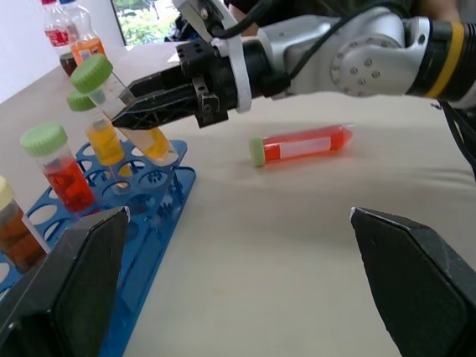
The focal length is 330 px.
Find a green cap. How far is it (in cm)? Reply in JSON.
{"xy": [43, 140], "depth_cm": 24.9}
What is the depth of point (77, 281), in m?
0.066
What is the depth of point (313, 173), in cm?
34.1
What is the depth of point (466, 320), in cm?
5.8
